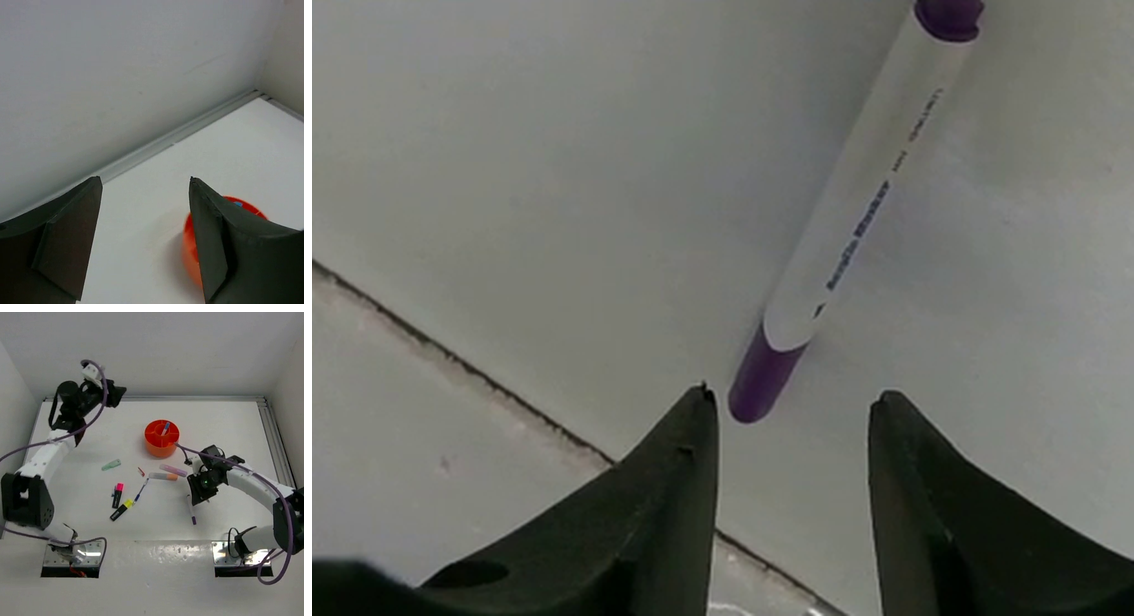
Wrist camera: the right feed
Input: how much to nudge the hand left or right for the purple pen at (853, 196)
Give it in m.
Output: 0.013 right
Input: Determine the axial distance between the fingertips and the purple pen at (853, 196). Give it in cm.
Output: 5.6
